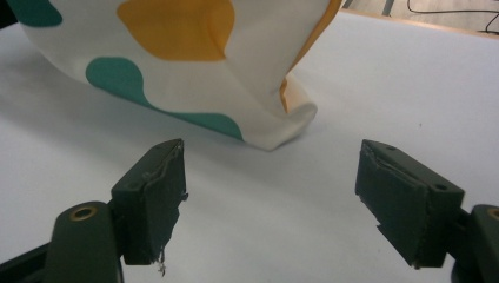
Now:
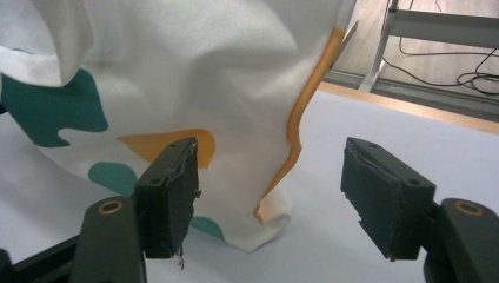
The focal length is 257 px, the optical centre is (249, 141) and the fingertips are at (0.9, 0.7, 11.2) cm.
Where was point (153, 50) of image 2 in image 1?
out of view
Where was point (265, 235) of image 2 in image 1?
[287, 131]
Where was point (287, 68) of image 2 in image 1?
out of view
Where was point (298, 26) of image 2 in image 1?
out of view
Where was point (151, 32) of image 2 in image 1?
out of view
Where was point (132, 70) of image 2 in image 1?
out of view
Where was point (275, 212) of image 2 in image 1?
[301, 101]
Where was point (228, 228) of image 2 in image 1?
[246, 123]
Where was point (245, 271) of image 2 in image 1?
[265, 168]
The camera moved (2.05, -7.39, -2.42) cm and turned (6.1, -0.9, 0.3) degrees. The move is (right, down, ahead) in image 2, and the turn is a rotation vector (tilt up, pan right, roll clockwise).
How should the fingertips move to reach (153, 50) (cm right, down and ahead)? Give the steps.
Match in image 1: out of view, so can't triangulate
Depth ~ 13.7 cm
Right of the camera = (x - centre x) * depth / focal length = (153 - 249) * 13.7 / 257 = -5.1 cm
Down from the camera = (y - centre y) * depth / focal length = (50 - 141) * 13.7 / 257 = -4.9 cm
Offset = (right, down, depth) - fingertips = (-5.1, -4.9, 13.7) - (0.9, 0.7, 11.2) = (-6.0, -5.6, 2.5) cm
Would closing now pinch that exact spot? no
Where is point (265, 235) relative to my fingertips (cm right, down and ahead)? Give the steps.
Match in image 1: (287, 131)
Lens distortion: small
Corrected for the turn = (287, 131) rotated by (-6.1, 0.9, -0.3) degrees = (291, 158)
Shift in y = 158 - 235 = -77 px
Pixels from centre = 158 - 141 = 17 px
Depth = (focal length * move down - pixels from centre * move ahead) / shift = (257 * (-7.39) - 17 * (-2.42)) / (-77) = (-1899.23 - (-41.14)) / (-77) = -1858.09 / (-77) = 24.1 cm
Right of the camera = (x - centre x) * depth / focal length = (265 - 249) * 24.1 / 257 = 1.5 cm
Down from the camera = (y - centre y) * depth / focal length = (235 - 141) * 24.1 / 257 = 8.8 cm
Offset = (right, down, depth) - fingertips = (1.5, 8.8, 24.1) - (0.9, 0.7, 11.2) = (0.6, 8.1, 12.9) cm
Would closing now pinch that exact spot? no
